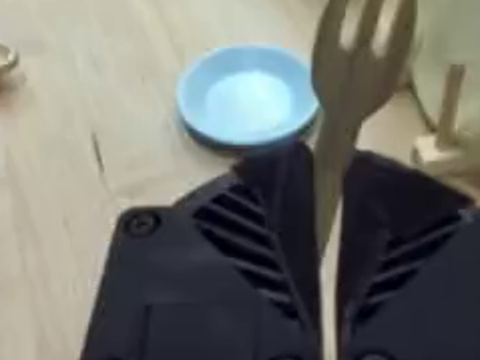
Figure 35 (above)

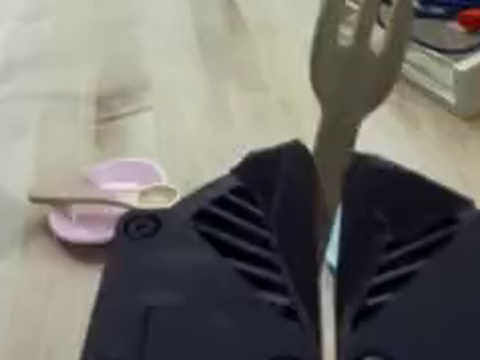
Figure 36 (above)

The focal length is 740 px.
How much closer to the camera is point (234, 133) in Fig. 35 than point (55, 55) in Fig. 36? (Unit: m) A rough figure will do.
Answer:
0.32 meters.
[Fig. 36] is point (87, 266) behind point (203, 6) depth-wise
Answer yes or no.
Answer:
No.
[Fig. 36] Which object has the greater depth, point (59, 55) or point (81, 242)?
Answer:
Point (59, 55).
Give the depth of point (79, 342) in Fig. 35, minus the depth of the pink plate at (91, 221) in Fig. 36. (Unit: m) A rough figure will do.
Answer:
-0.17 meters.
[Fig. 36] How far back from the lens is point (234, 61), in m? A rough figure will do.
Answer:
0.62 meters.
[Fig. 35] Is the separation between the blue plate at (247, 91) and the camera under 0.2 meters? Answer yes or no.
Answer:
No.
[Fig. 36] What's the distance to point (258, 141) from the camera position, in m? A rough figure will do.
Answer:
0.53 meters.
